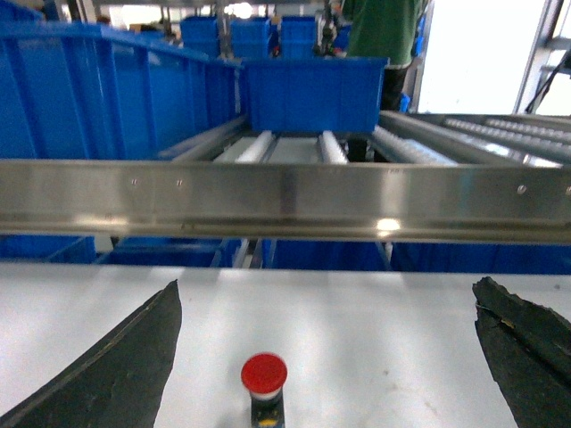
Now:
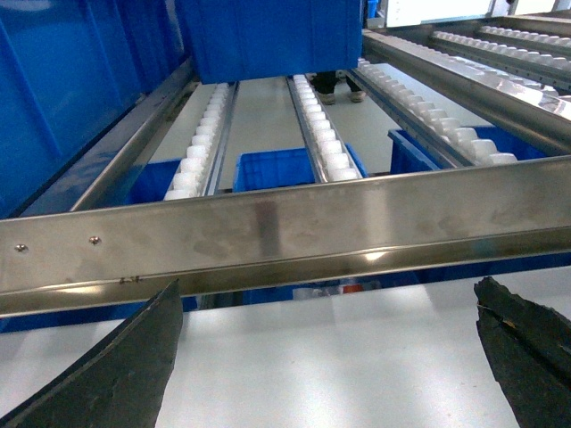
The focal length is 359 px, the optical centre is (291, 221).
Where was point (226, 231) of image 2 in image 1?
[262, 188]
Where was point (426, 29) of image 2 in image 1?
[440, 117]
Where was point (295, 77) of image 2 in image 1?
[324, 133]
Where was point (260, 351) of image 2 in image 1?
[270, 295]
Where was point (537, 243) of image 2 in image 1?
[474, 229]
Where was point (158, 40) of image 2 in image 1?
[225, 96]
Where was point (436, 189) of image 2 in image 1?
[399, 176]
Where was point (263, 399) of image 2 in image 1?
[268, 321]
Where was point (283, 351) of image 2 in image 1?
[286, 297]
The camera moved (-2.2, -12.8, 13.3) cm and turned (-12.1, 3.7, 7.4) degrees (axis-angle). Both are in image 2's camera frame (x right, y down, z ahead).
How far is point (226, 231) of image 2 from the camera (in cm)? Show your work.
Match in image 1: (262, 188)
Lens distortion: small
Corrected for the turn = (262, 188) rotated by (12.1, -3.7, -7.4) degrees = (227, 114)
Parallax in y = 114 - 231 = -117 px
Pixels from centre = 114 - 221 = -107 px
Depth = (focal length * move down - pixels from centre * move ahead) / parallax = (359 * (-12.8) - (-107) * 13.3) / (-117) = (-4595.2 - (-1423.1)) / (-117) = -3172.1 / (-117) = 27.1 cm
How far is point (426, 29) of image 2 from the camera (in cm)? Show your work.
Match in image 1: (440, 117)
Lens distortion: small
Corrected for the turn = (440, 117) rotated by (12.1, -3.7, -7.4) degrees = (406, 13)
Parallax in x = 406 - 426 = -20 px
Pixels from centre = 406 - 291 = 115 px
Depth = (focal length * move right - pixels from centre * move ahead) / parallax = (359 * (-2.2) - 115 * 13.3) / (-20) = (-789.8 - 1529.5) / (-20) = -2319.3 / (-20) = 116.0 cm
